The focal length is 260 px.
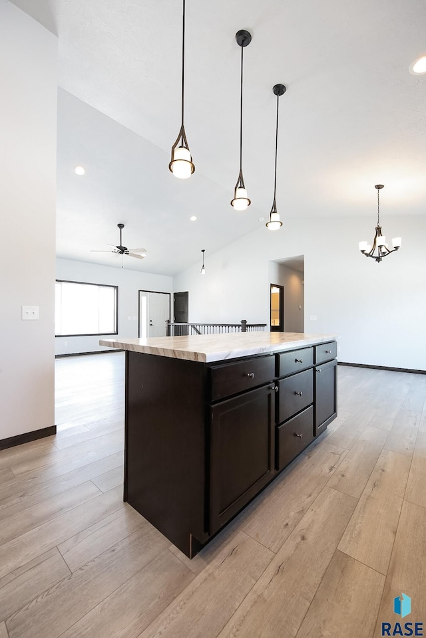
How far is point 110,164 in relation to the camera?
4.32 meters

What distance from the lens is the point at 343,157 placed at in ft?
11.2

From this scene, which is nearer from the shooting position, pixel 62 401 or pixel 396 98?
pixel 396 98

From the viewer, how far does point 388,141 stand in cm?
294

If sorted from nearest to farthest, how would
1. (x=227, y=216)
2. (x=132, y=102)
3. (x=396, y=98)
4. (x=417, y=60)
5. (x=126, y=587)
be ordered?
1. (x=126, y=587)
2. (x=417, y=60)
3. (x=396, y=98)
4. (x=132, y=102)
5. (x=227, y=216)

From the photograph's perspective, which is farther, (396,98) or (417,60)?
(396,98)

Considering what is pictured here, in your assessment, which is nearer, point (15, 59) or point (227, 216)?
point (15, 59)

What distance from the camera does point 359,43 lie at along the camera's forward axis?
6.50ft

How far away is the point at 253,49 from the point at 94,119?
2347 millimetres

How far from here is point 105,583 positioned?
3.47 feet

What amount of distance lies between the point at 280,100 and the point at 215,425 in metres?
3.10

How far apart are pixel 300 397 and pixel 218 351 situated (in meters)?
1.02

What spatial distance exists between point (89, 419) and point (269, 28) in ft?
12.3

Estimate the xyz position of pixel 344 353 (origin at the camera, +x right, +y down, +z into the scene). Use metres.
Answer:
(3.01, 0.80, 6.07)

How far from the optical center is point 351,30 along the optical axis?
6.24 feet

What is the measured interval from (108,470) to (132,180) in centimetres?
468

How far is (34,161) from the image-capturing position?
2301mm

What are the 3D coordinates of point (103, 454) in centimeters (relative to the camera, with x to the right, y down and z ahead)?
(-86, 107, 208)

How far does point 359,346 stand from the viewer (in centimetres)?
588

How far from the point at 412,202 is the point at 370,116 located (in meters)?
2.58

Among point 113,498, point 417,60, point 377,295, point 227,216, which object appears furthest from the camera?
point 227,216

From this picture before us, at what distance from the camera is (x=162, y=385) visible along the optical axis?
1.29 metres

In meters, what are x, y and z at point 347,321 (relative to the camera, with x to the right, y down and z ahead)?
(3.07, 0.05, 6.06)
